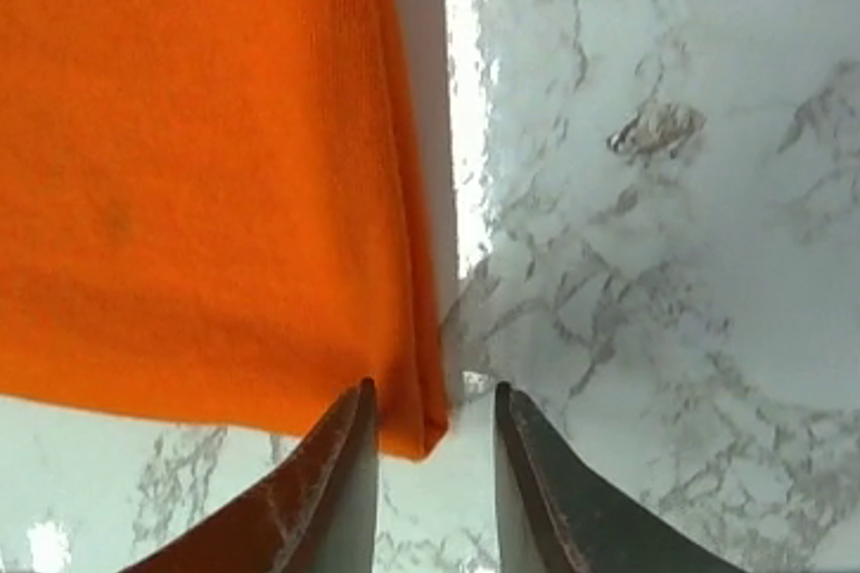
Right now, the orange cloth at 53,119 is 8 cm from the gripper tips.
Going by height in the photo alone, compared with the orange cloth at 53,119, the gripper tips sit lower.
